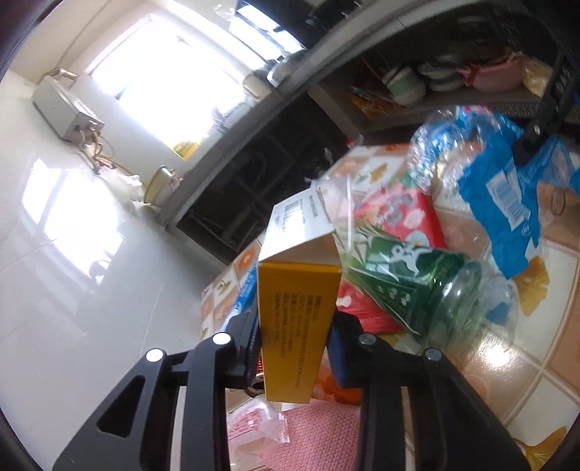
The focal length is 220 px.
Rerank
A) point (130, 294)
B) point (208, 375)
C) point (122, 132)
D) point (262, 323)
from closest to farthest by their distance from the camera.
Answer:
1. point (208, 375)
2. point (262, 323)
3. point (130, 294)
4. point (122, 132)

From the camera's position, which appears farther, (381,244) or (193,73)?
(193,73)

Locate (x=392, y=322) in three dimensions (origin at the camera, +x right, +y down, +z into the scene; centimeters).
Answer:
(9.1, 6.9, 17.4)

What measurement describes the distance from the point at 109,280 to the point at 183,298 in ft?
0.869

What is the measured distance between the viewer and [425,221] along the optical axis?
0.206 m

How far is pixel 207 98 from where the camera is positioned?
141.2cm

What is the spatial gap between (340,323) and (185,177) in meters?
1.109

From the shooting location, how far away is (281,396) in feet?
0.400

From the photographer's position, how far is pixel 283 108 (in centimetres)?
103.6

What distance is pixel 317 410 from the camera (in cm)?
13.7

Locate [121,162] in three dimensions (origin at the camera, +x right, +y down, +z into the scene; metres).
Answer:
(-1.246, -0.607, 1.223)

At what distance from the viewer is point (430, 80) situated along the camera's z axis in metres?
0.552

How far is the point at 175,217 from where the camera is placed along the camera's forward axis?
103.0cm

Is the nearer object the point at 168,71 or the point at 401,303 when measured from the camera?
the point at 401,303

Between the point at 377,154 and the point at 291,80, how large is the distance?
76.8 cm

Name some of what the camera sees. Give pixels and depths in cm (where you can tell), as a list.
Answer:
- tiled table [508, 362]
- yellow carton [295, 312]: 8.8 cm
- green plastic bottle [410, 286]: 12.9 cm
- pink bubble mailer [312, 435]: 12.1 cm
- wrapper [508, 203]
- red packet [399, 214]: 25.1 cm

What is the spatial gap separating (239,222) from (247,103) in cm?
92.7

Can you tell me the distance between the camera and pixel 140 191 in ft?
2.798
